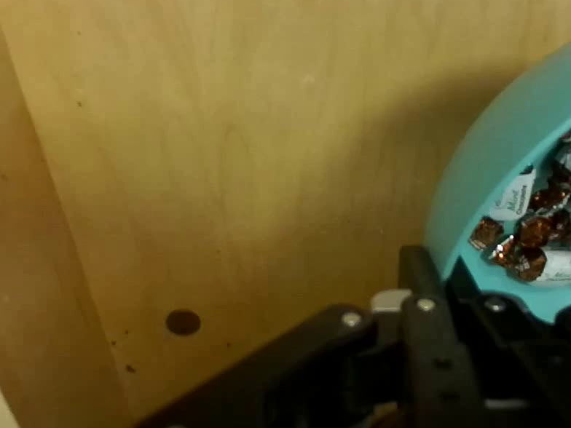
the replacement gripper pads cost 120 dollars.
How far does point (454, 255) lie from the point of view of this shot? In centimetres, please. Answer in a sentence.
Answer:
The distance between the lens and point (454, 255) is 14 centimeters.
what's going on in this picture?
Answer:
a dark gripper is at the rim of a turquoise bowl with small wrapped candies in it, over a light wooden surface.
Depth estimate for point (343, 102), please. In centimetres, please. Answer in a sentence.
Answer:
The z-distance from the camera to point (343, 102) is 25 centimeters.
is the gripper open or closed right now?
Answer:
it looks closed on the rim of the bowl.
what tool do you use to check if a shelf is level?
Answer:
a spirit level
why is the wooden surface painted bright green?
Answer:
it isn't green, it's a plain light yellowish-brown wood.
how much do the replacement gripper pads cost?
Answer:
they cost 120 dollars.
Okay, the point @ (224, 121) versus the blue bowl @ (523, 116): which one's closer to the camera? Answer in a sentence.
Answer:
Between the blue bowl @ (523, 116) and the point @ (224, 121), the nearer to the camera turns out to be the blue bowl.
